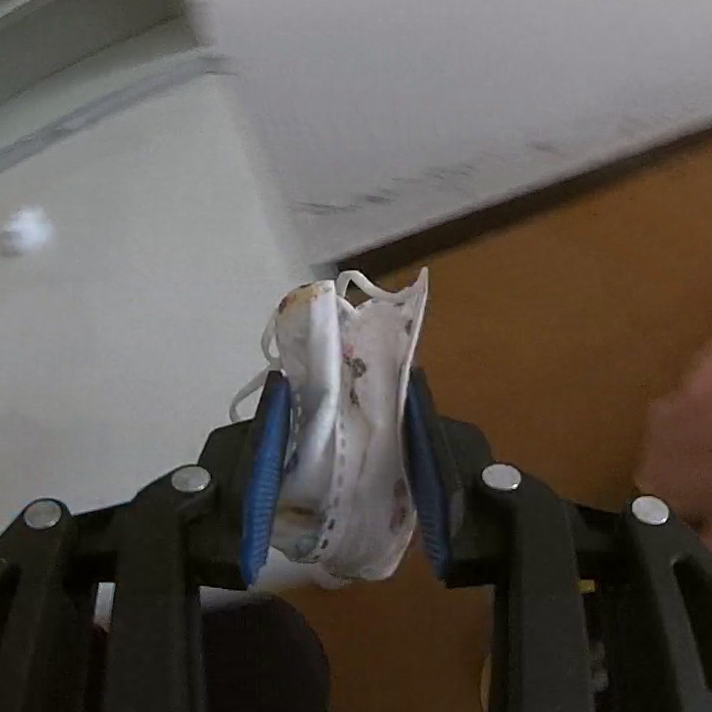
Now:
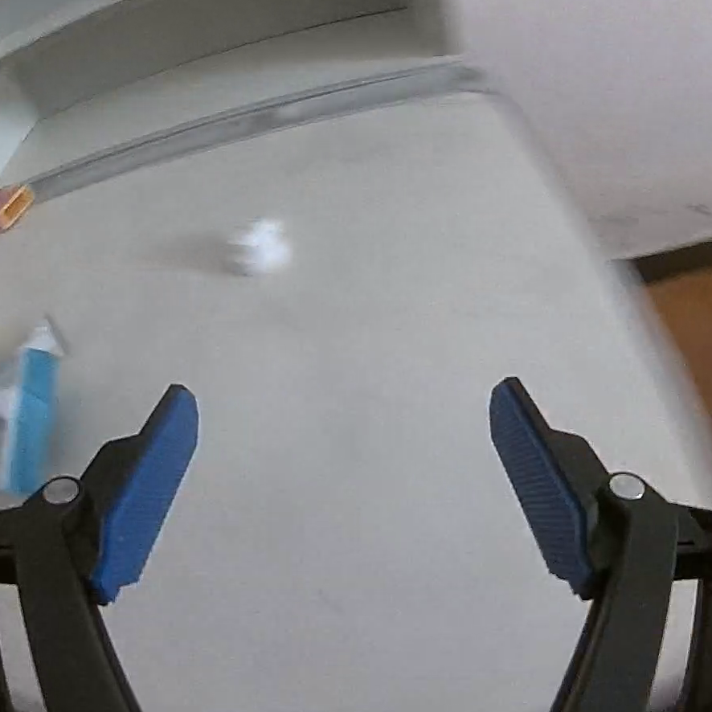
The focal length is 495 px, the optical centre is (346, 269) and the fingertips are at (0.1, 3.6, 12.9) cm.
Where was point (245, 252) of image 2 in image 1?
[12, 236]
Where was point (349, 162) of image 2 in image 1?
[104, 155]
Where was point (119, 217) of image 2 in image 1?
out of view
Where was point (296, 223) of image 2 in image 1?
[57, 210]
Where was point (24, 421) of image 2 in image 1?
out of view
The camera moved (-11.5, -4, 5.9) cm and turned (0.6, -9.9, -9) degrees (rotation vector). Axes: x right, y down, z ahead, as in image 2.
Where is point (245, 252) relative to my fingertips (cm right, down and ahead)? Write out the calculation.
In image 1: (12, 236)
Lens distortion: too large to triangulate
Depth ≈ 25.9 cm
Right of the camera = (x − centre x) × depth / focal length = (245 − 346) × 25.9 / 495 = -5.3 cm
Down from the camera = (y − centre y) × depth / focal length = (252 − 269) × 25.9 / 495 = -0.9 cm
From the fingertips = (right, down, depth) − fingertips = (-5.3, -0.9, 25.9) − (0.1, 3.6, 12.9) = (-5.4, -4.5, 13.0) cm
Between the fingers? no
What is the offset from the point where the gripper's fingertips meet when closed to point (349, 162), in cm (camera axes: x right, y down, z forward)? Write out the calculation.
In image 1: (104, 155)
Lens distortion: too large to triangulate
Depth ≈ 31.3 cm
Right of the camera = (x − centre x) × depth / focal length = (349 − 346) × 31.3 / 495 = 0.2 cm
Down from the camera = (y − centre y) × depth / focal length = (162 − 269) × 31.3 / 495 = -6.8 cm
From the fingertips = (right, down, depth) − fingertips = (0.2, -6.8, 31.3) − (0.1, 3.6, 12.9) = (0.1, -10.4, 18.4) cm
Between the fingers? no
